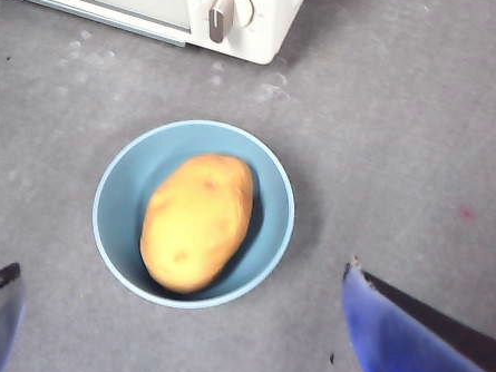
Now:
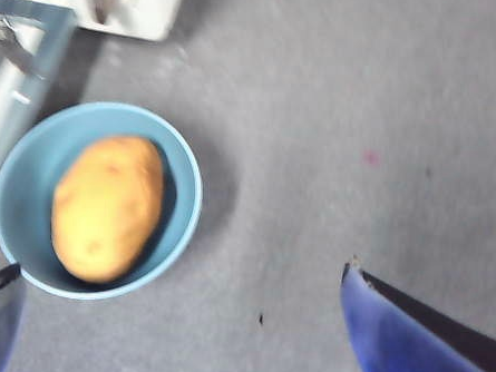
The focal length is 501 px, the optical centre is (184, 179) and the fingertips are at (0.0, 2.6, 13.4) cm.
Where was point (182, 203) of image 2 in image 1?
[268, 229]
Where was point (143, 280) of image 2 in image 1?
[222, 298]
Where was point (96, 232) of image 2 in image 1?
[185, 243]
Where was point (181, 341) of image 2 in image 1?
[248, 364]
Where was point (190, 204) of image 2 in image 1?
[280, 232]
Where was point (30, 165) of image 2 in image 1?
[129, 170]
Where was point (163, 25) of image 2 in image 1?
[273, 51]
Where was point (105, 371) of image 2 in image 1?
out of view
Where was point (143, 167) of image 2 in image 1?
[238, 187]
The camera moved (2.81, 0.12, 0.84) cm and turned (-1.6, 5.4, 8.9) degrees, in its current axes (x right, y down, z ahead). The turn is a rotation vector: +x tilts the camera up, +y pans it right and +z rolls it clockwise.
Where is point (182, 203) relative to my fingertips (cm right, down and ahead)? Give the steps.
Match in image 1: (268, 229)
Lens distortion: small
Without the rotation = (268, 229) rotated by (1.6, -5.4, -8.9) degrees = (226, 205)
Disparity in x = 226 - 182 = 44 px
Pixels from centre = 226 - 184 = 42 px
Depth = (focal length · move right - pixels from centre · move ahead) / disparity = (501 · 2.81 - 42 · 0.84) / 44 = (1407.81 - 35.28) / 44 = 1372.53 / 44 = 31.2 cm
Right of the camera = (x - centre x) · depth / focal length = (182 - 184) · 31.2 / 501 = -0.1 cm
Down from the camera = (y - centre y) · depth / focal length = (203 - 179) · 31.2 / 501 = 1.5 cm
Offset = (right, down, depth) - fingertips = (-0.1, 1.5, 31.2) - (0.0, 2.6, 13.4) = (-0.1, -1.1, 17.8) cm
Is that point where the fingertips would close? no
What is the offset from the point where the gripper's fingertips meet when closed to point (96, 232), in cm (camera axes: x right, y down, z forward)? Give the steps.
Match in image 1: (185, 243)
Lens distortion: small
Without the rotation = (185, 243) rotated by (1.6, -5.4, -8.9) degrees = (147, 232)
Disparity in x = 147 - 96 = 51 px
Pixels from centre = 147 - 184 = -37 px
Depth = (focal length · move right - pixels from centre · move ahead) / disparity = (501 · 2.81 - (-37) · 0.84) / 51 = (1407.81 - (-31.08)) / 51 = 1438.89 / 51 = 28.2 cm
Right of the camera = (x - centre x) · depth / focal length = (96 - 184) · 28.2 / 501 = -5.0 cm
Down from the camera = (y - centre y) · depth / focal length = (232 - 179) · 28.2 / 501 = 3.0 cm
Offset = (right, down, depth) - fingertips = (-5.0, 3.0, 28.2) - (0.0, 2.6, 13.4) = (-5.0, 0.4, 14.8) cm
Is that point where the fingertips would close? no
